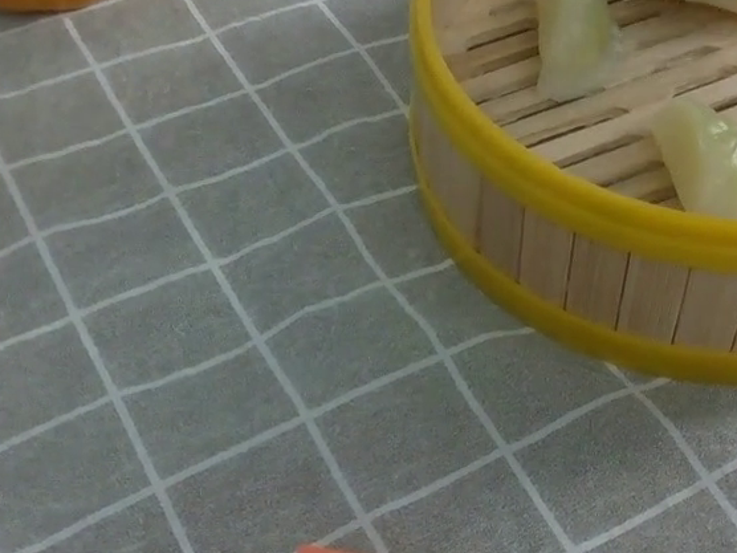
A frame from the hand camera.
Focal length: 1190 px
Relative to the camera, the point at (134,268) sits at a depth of 41 centimeters.
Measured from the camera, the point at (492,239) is 39 centimeters away.
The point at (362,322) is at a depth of 40 centimeters.
